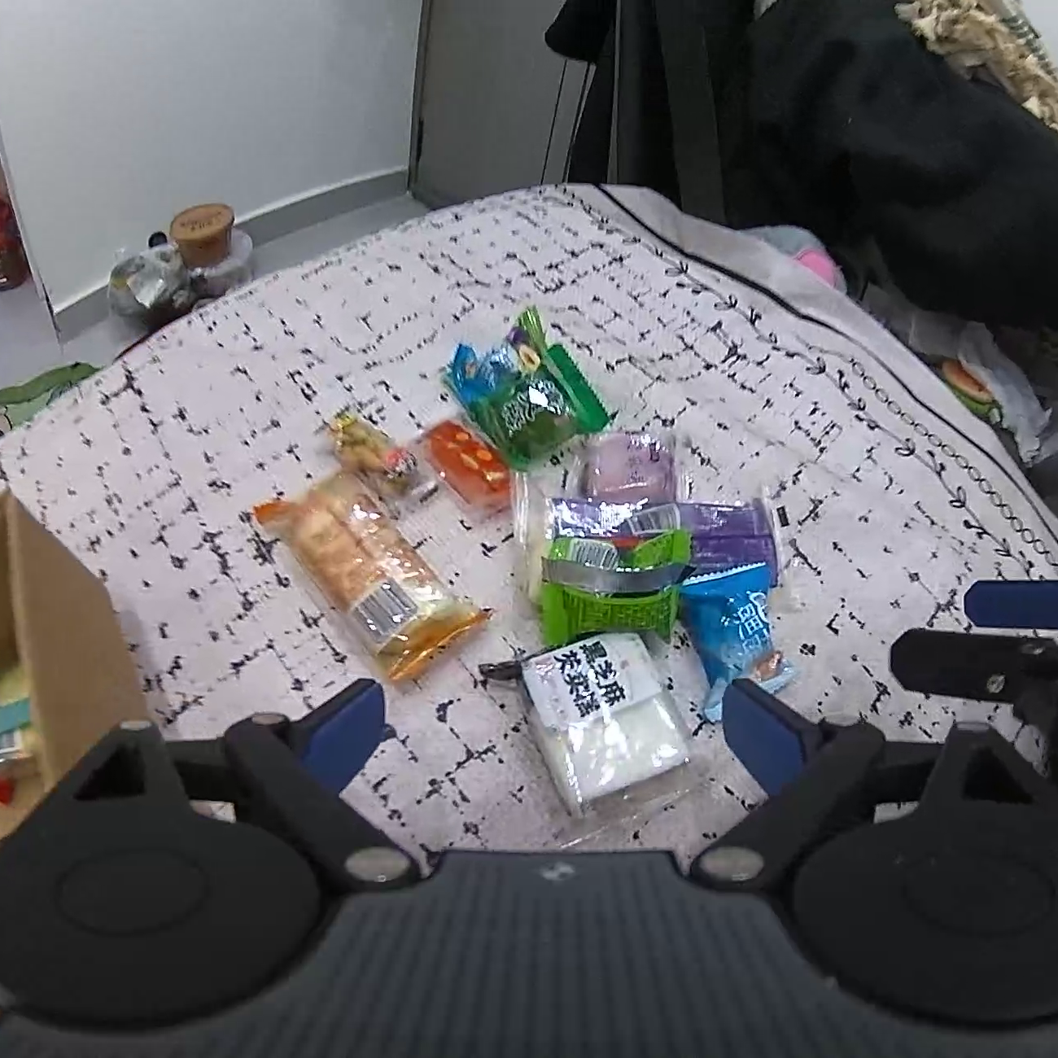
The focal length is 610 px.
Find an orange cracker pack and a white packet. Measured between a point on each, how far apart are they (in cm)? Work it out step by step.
Orange cracker pack: pixel (374, 578), depth ≈ 23.2 cm
White packet: pixel (612, 716), depth ≈ 21.2 cm
Offset in the image plane ≈ 10.4 cm
Depth offset = 23.2 - 21.2 = 2.0 cm
Straight-line distance = √(offset in the image plane² + depth offset²) = √(10.4² + 2.0²) = 10.6 cm
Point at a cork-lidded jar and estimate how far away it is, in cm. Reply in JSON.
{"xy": [201, 235], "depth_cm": 89.9}
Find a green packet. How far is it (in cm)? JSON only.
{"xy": [612, 605], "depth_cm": 22.0}
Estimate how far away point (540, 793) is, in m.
0.217
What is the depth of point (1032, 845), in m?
0.049
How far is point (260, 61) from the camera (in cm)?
81.9
